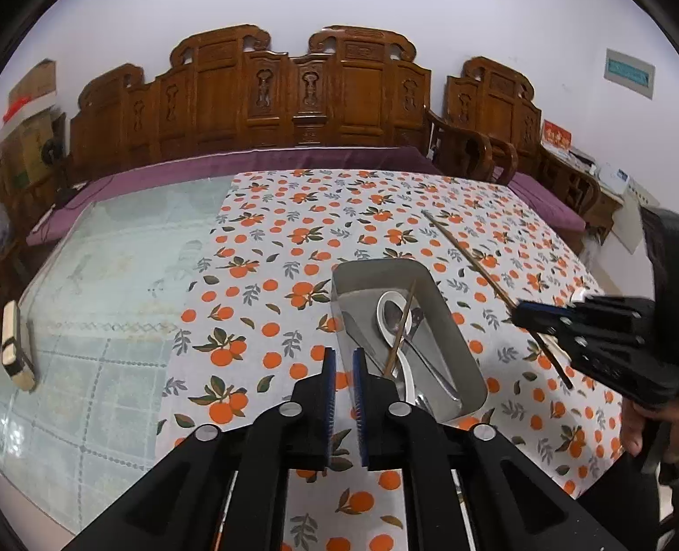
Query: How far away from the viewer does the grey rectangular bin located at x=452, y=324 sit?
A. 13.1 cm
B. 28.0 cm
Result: B.
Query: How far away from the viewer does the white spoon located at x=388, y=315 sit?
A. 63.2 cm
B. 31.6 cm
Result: B.
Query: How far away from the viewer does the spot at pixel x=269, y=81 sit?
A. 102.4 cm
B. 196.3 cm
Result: A.
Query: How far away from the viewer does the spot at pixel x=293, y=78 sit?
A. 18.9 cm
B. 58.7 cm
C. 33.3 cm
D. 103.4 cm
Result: D.
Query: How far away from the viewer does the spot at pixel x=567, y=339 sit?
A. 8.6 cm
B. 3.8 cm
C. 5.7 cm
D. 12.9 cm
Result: D.
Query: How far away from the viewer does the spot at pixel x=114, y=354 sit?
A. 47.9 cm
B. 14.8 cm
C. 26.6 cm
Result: C.
